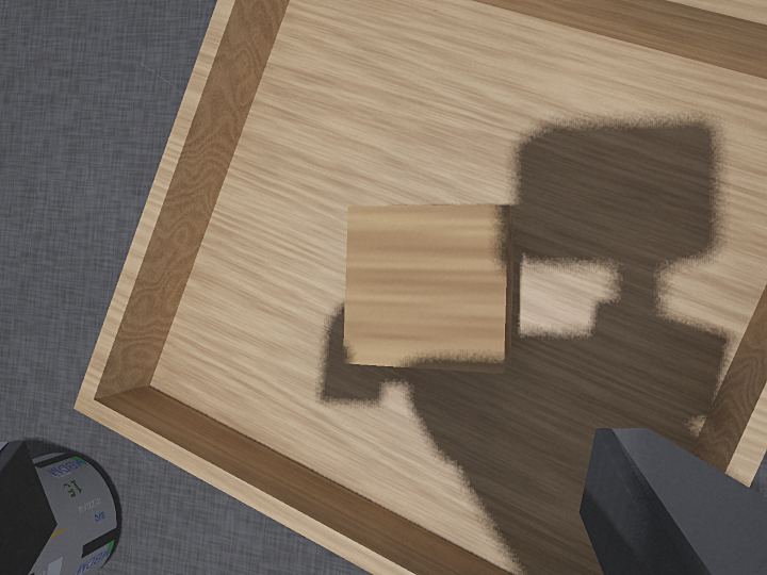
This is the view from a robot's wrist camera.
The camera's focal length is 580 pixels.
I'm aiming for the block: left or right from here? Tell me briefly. Hmm, right.
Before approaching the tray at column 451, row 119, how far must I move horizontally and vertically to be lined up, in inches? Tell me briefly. Approximately 1.7 inches to the right and 0.6 inches up.
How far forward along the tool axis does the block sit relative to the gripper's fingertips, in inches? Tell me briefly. About 4.2 inches.
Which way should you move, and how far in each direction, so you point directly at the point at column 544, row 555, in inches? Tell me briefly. You'd go 3.1 inches to the right and 5.5 inches down.
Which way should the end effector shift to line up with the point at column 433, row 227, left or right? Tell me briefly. I'm going with right.
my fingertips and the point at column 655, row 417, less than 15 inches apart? Yes
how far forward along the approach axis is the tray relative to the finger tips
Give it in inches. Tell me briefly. Approx. 7.5 inches.
